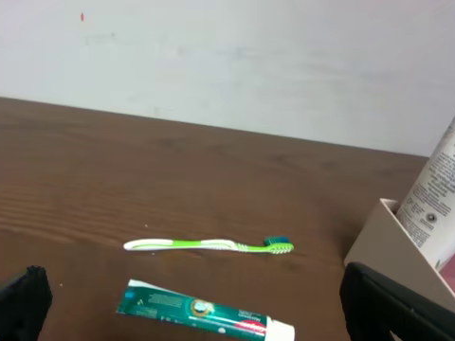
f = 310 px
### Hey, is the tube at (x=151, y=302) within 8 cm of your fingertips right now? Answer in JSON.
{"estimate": false}

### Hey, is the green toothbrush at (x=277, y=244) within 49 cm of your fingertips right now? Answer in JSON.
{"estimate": true}

